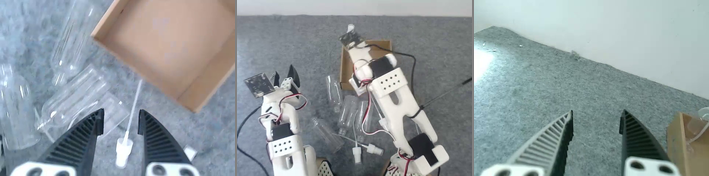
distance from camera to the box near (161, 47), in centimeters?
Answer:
24.4
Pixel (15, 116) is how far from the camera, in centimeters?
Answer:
24.7
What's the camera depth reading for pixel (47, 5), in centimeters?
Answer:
23.3
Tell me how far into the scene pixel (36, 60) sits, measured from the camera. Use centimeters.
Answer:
23.7
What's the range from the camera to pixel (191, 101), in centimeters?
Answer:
22.1
